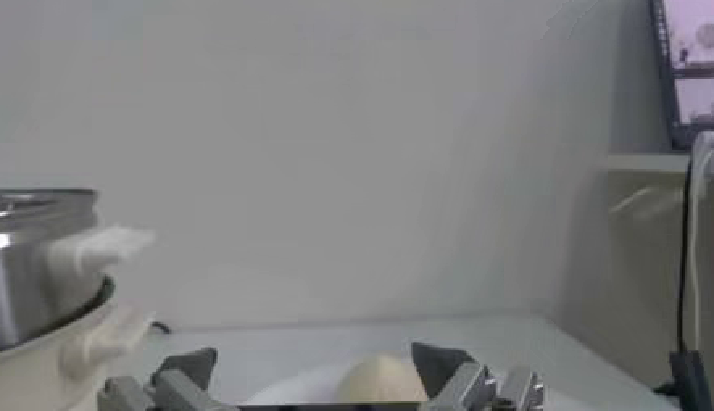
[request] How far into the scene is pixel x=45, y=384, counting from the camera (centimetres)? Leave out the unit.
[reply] 28.5
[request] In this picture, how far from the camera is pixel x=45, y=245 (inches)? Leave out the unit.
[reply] 11.4
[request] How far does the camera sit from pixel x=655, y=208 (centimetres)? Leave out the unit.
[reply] 68.2
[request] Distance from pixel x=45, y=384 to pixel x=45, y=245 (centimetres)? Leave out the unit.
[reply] 8.1
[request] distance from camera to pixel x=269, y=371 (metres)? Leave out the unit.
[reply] 0.577
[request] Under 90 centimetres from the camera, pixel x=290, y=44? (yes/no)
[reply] yes
